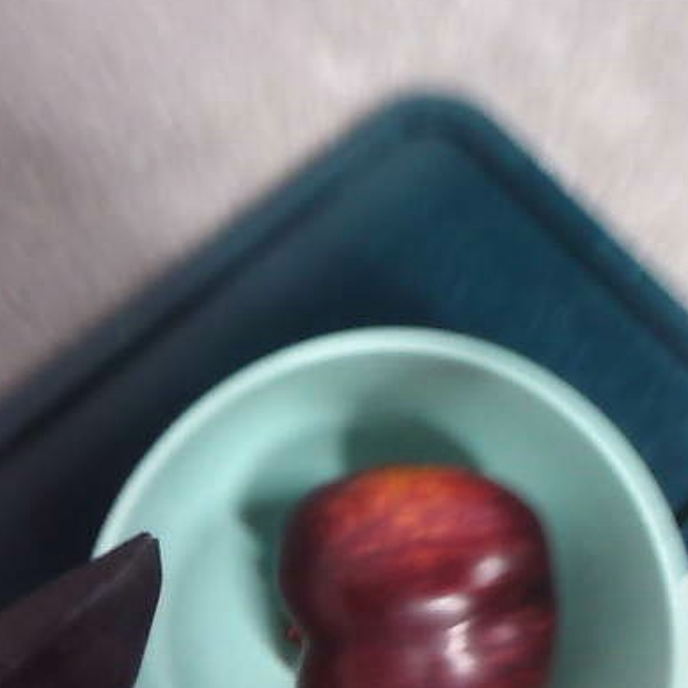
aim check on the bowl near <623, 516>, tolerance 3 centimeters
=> no
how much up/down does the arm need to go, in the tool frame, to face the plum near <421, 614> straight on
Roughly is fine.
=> 4 centimeters down
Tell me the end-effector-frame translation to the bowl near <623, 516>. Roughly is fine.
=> 4 centimeters right, then 3 centimeters down, then 6 centimeters forward
